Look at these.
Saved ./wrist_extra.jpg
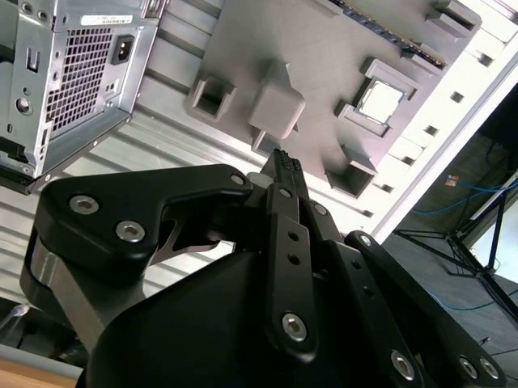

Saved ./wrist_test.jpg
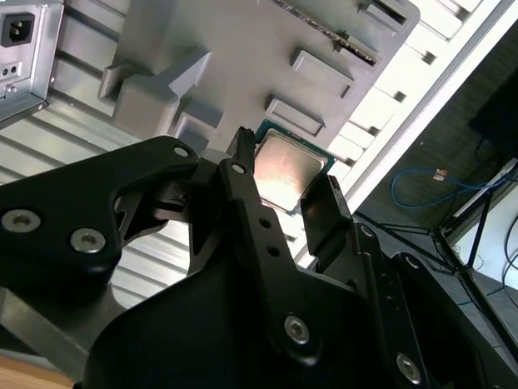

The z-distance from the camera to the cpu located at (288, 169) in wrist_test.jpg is 5.8 inches.
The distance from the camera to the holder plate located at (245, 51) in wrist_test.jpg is 11.3 inches.
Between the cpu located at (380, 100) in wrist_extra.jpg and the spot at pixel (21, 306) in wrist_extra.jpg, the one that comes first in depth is the cpu located at (380, 100) in wrist_extra.jpg.
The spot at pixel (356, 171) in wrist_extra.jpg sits 13.8 inches from the camera.
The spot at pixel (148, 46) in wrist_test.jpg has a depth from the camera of 11.4 inches.
